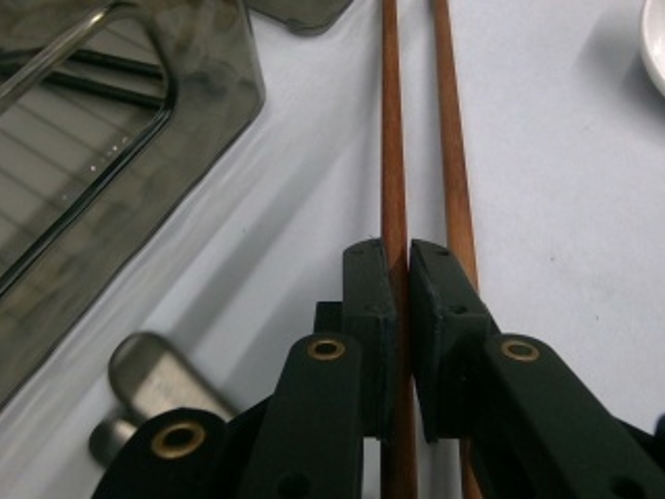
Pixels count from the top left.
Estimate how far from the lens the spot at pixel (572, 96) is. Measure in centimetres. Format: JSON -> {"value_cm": 15.3}
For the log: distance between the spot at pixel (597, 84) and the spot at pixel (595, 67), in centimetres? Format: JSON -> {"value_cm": 0.8}
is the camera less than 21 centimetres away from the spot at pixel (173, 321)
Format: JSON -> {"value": true}
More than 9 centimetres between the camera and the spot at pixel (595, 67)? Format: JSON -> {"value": true}
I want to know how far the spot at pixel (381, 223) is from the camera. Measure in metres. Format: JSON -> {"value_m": 0.125}
